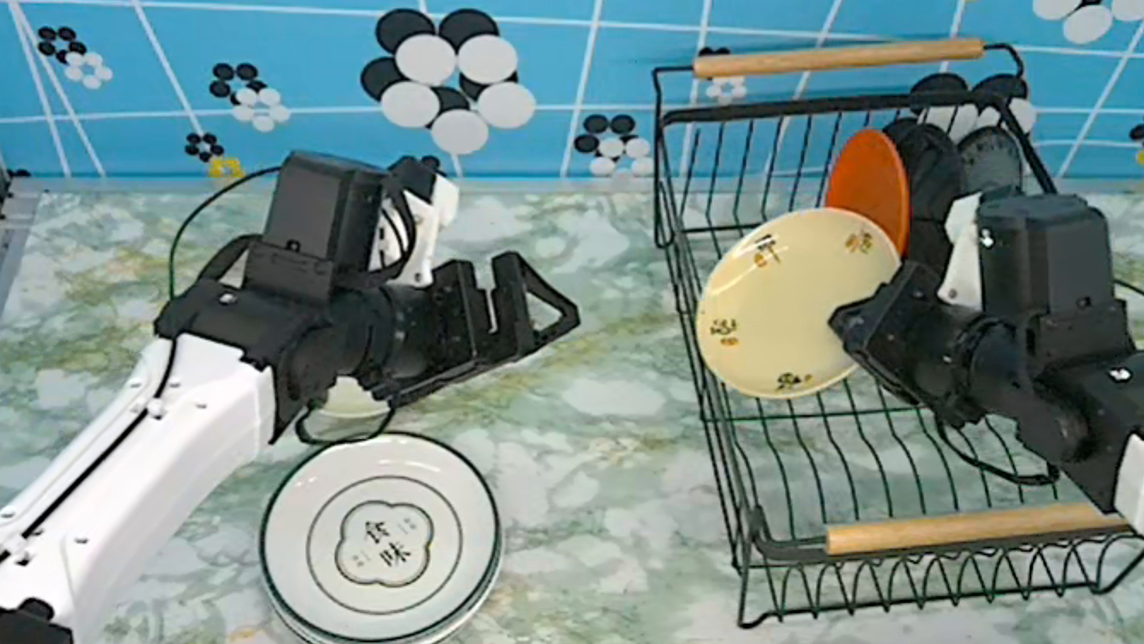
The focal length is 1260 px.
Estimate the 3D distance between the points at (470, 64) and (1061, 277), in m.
0.65
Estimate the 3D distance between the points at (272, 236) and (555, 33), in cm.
53.5
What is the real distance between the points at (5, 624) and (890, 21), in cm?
92.8
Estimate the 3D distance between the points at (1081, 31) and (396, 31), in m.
0.62
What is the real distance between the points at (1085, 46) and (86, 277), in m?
0.93
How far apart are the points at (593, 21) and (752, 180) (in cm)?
20.3
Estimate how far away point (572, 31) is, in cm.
114.2
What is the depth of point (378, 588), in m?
0.93
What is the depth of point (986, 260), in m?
0.68
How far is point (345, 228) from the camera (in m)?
0.69
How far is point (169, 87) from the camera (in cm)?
118.2
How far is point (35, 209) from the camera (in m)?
1.22
